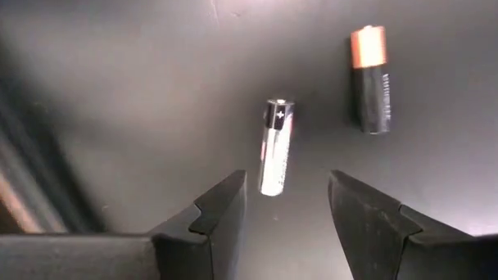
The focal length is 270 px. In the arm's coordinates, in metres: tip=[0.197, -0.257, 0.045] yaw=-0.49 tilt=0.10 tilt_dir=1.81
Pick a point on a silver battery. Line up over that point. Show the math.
Silver battery: at (275, 147)
Spot straight below the gripper: (284, 145)
Offset right in the picture ≈ -0.006 m
Offset up in the picture ≈ -0.002 m
Picture right, in the arm's axes = (cos(yaw), sin(yaw)) = (cos(-0.49), sin(-0.49)) = (0.882, -0.471)
Picture up, in the arm's axes = (-sin(yaw), cos(yaw)) = (0.471, 0.882)
Move = offset right · picture right + offset up · picture up = -0.006 · (0.882, -0.471) + (-0.002) · (0.471, 0.882) = (-0.006, 0.001) m
Target = tip + move = (0.197, -0.257) + (-0.006, 0.001) = (0.191, -0.256) m
Distance to move = √((-0.006)² + 0.001²) = 0.006 m
Lined up already (within 0.02 m)? 0.006 < 0.02, so yes
